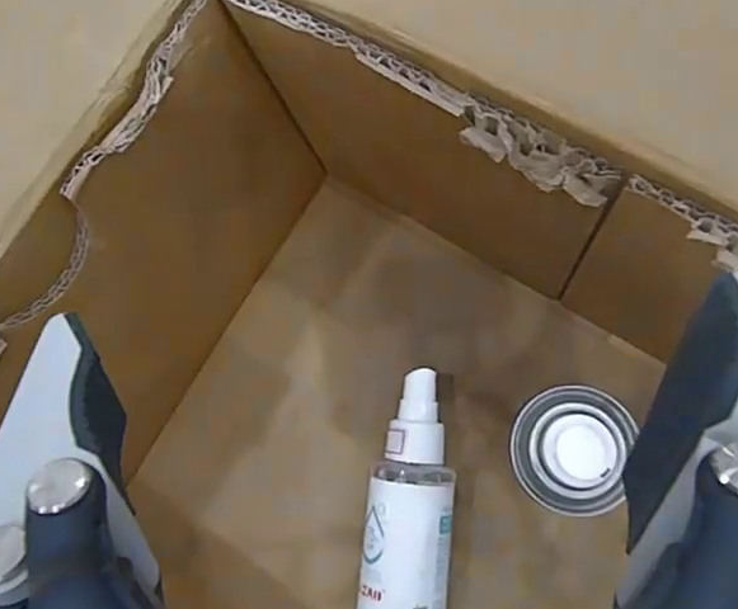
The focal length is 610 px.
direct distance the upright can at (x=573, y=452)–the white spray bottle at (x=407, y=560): 9.0 cm
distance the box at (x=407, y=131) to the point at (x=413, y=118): 1.5 cm
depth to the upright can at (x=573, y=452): 28.7 cm
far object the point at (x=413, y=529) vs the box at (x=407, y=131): the point at (x=413, y=529)
